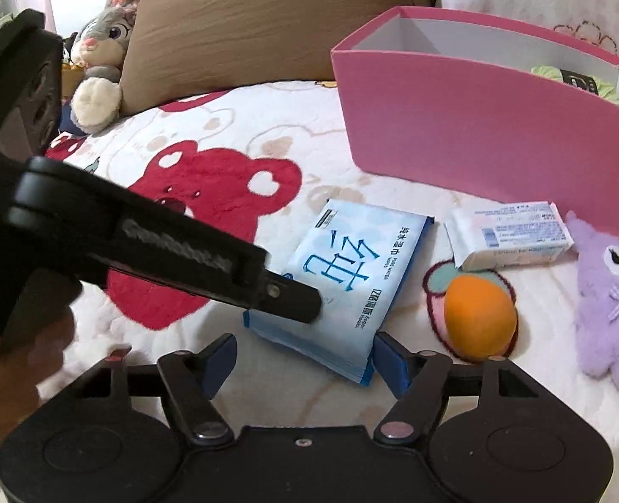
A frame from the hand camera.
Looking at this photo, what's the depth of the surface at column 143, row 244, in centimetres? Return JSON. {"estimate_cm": 7.3}
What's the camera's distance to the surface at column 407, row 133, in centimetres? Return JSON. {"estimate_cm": 21.1}
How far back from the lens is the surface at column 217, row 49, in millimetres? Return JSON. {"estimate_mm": 412}
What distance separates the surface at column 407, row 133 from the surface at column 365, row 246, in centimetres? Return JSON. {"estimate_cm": 10.2}
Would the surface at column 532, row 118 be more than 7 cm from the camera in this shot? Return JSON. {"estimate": true}
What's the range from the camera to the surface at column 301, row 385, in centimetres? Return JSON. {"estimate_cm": 16.2}
